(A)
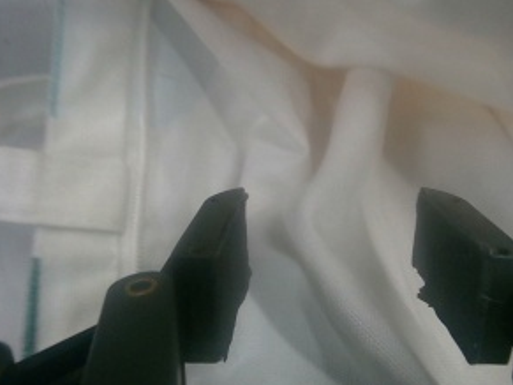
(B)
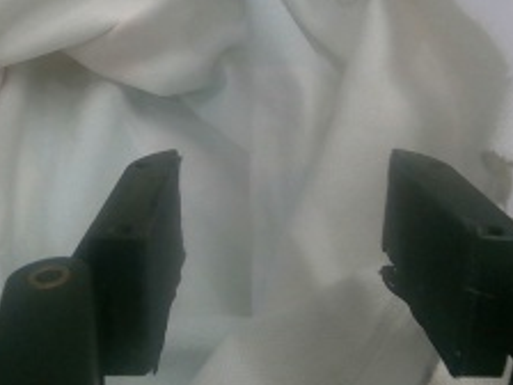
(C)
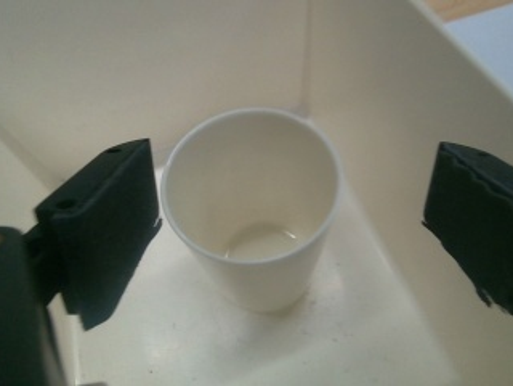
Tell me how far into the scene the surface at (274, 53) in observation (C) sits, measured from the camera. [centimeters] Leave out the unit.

25.3

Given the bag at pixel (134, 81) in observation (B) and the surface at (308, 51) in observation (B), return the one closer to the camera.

surface at (308, 51) in observation (B)

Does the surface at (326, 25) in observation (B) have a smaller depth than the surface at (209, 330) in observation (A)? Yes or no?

No

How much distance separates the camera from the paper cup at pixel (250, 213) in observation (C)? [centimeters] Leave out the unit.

22.7

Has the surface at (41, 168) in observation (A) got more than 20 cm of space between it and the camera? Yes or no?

No

